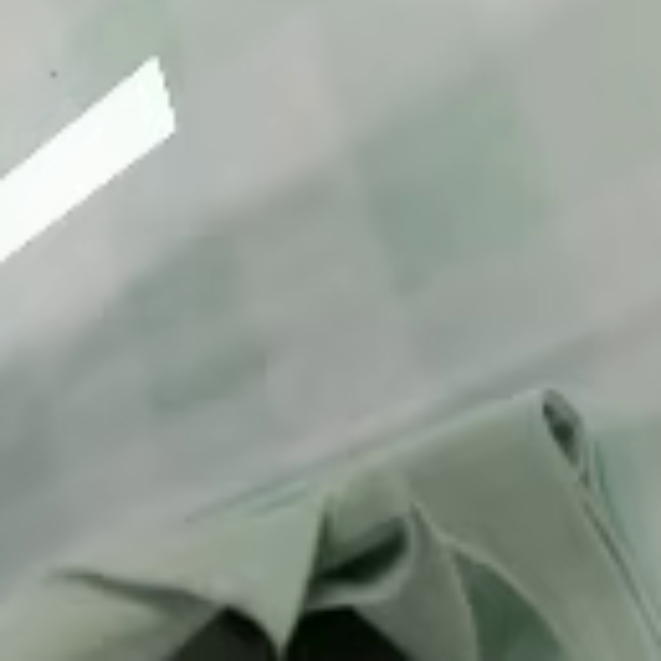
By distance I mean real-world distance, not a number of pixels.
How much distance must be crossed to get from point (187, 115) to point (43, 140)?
57 mm

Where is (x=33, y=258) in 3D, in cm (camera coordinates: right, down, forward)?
(-8.6, -2.1, 33.9)

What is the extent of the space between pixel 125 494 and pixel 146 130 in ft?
0.32

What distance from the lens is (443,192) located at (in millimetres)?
258

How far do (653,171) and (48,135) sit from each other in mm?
182

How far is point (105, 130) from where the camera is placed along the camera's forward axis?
12.82 inches

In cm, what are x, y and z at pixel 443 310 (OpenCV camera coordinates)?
(2.4, -0.4, 25.5)

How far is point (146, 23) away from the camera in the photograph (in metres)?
0.32

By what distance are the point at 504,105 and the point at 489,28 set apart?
0.02 meters

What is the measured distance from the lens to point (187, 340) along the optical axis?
0.30 m

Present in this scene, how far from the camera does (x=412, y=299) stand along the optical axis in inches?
10.25

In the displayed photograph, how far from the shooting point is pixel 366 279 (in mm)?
269

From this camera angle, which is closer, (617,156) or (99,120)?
(617,156)

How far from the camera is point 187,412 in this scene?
299 millimetres

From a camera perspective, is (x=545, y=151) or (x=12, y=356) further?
(x=12, y=356)

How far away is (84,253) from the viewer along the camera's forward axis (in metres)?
0.33

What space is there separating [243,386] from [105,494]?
5.6 cm

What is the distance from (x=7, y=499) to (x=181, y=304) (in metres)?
0.09

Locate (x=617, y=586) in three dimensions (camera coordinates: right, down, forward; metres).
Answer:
(0.054, 0.049, 0.224)

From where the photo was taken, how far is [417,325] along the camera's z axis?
0.850 ft
